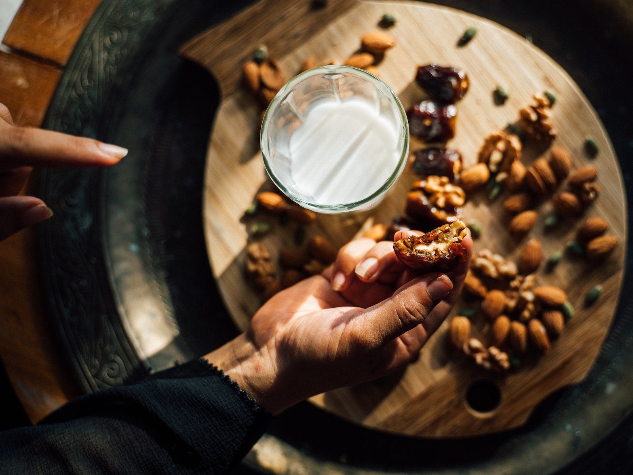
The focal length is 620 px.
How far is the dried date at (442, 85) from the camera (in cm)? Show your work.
Endpoints: (415, 80), (468, 80)
Real span ≈ 3.7 cm
Span in the image = 468 - 415 = 53 px
Depth = focal length × real span / span in the image = 620 × 3.7 / 53 = 43.3 cm
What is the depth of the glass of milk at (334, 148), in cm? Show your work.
Endpoints: (334, 65), (334, 213)
Real span ≈ 9.8 cm
Span in the image = 213 - 65 = 148 px
Depth = focal length × real span / span in the image = 620 × 9.8 / 148 = 41.1 cm
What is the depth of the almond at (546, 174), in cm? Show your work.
Endpoints: (536, 160), (556, 189)
Real span ≈ 2.4 cm
Span in the image = √((556 - 536)² + (189 - 160)²) = 35 px
Depth = focal length × real span / span in the image = 620 × 2.4 / 35 = 42.5 cm
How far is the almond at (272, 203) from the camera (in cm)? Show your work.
Endpoints: (257, 194), (286, 209)
Real span ≈ 2.3 cm
Span in the image = √((286 - 257)² + (209 - 194)²) = 33 px
Depth = focal length × real span / span in the image = 620 × 2.3 / 33 = 43.2 cm
